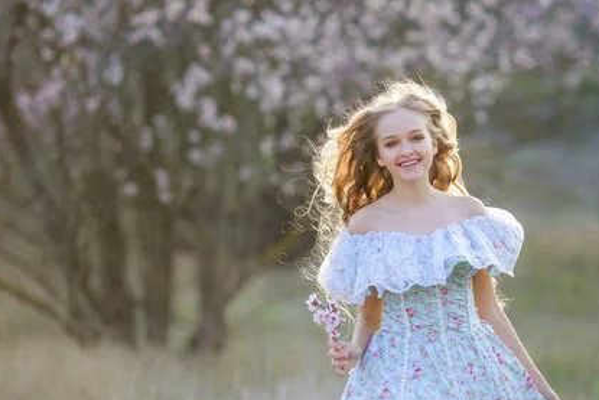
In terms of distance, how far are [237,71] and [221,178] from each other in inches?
62.2

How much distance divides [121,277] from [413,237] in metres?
9.71

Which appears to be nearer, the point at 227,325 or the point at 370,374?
the point at 370,374

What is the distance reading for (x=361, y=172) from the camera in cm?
822

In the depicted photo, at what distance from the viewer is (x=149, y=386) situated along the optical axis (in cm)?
1272

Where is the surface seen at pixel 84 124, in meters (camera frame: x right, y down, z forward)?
(-1.48, -0.52, 16.66)

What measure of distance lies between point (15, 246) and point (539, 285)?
267 inches

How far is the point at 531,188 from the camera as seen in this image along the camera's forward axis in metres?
43.8

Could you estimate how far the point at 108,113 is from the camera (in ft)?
53.6

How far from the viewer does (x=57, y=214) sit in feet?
53.1

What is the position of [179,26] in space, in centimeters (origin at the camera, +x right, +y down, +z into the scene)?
(-77, -111, 1557)

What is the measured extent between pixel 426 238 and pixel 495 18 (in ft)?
33.7

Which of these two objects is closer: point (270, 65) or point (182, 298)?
point (270, 65)

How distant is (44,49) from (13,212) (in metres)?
6.90

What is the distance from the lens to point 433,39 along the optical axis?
16940 mm

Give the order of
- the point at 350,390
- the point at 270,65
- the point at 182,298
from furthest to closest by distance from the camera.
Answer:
the point at 182,298 → the point at 270,65 → the point at 350,390

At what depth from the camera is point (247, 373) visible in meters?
15.6

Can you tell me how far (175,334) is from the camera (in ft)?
83.2

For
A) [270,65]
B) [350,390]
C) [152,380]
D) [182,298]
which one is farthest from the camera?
[182,298]

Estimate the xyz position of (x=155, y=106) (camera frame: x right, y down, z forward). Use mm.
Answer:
(-1001, -651, 16832)

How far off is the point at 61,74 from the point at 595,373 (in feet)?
15.1

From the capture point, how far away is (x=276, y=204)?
20.0 meters

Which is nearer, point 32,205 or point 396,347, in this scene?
point 396,347
